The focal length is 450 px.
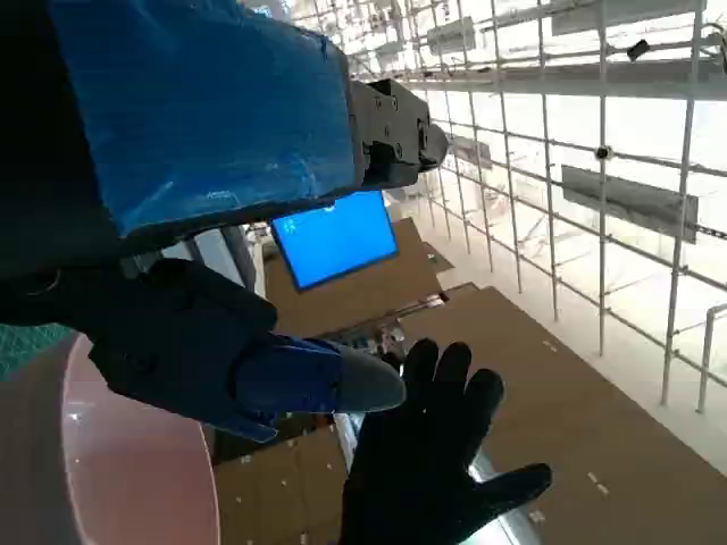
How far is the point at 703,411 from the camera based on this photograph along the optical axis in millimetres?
2736

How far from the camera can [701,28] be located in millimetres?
2169

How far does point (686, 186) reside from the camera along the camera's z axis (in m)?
2.578

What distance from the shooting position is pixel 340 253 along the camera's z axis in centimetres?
137.4

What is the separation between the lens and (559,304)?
12.989 feet

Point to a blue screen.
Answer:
(335, 236)

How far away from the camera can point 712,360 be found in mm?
2749

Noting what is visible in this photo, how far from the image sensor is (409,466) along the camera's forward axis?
1.027ft

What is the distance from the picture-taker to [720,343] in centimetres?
269.7
